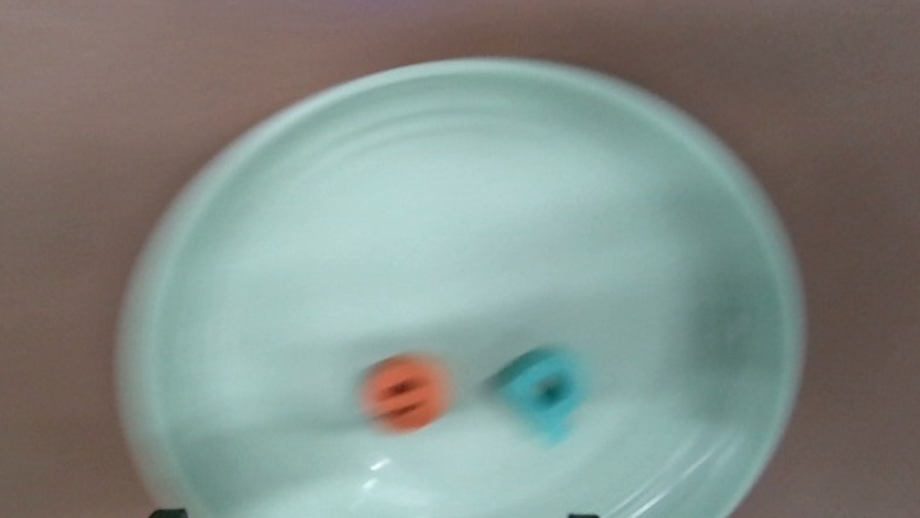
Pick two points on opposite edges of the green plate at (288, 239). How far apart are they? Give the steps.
True size ≈ 21.4 cm
Opposite edges: (116, 349), (801, 349)
Size in pixels = 801 - 116 = 685 px
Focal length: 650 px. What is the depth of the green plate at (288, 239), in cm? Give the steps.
Distance = focal length × true size / size in pixels = 650 × 21.4 / 685 = 20.3 cm
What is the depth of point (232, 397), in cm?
21.3
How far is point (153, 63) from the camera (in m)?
0.179
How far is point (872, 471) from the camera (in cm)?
24.3
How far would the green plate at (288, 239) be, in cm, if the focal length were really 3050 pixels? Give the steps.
Distance = focal length × true size / size in pixels = 3050 × 21.4 / 685 = 95.3 cm
